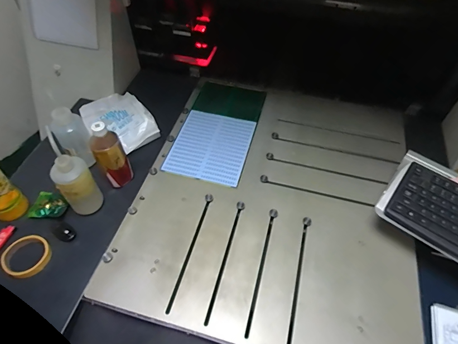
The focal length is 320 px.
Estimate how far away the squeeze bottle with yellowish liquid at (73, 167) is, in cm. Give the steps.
Endpoints: (45, 126), (100, 208)
True size ≈ 21.8 cm
Size in pixels = √((100 − 45)² + (208 − 126)²) = 99 px
Depth = focal length × true size ÷ size in pixels = 320 × 21.8 ÷ 99 = 70.5 cm
